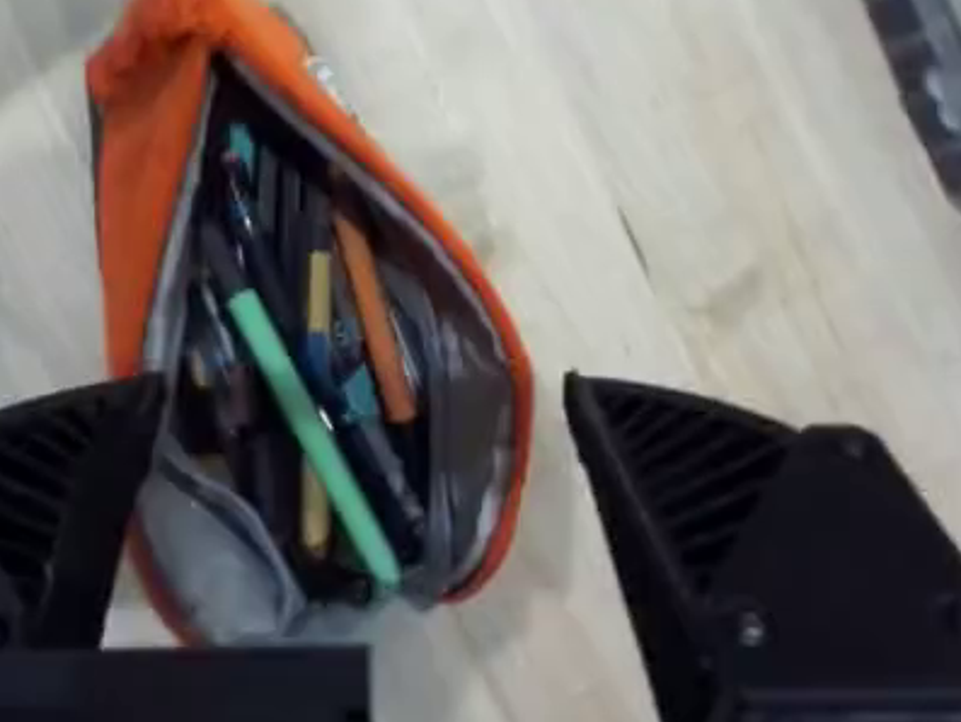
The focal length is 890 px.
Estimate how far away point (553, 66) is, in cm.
35.8
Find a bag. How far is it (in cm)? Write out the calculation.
Pixel: (301, 410)
Edge pixels: (283, 21), (347, 628)
Span in the image = √((347 − 283)² + (628 − 21)²) = 610 px
Real span ≈ 22.3 cm
Depth = focal length × real span ÷ span in the image = 890 × 22.3 ÷ 610 = 32.5 cm
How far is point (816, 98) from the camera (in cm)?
37.4
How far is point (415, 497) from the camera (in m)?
0.316
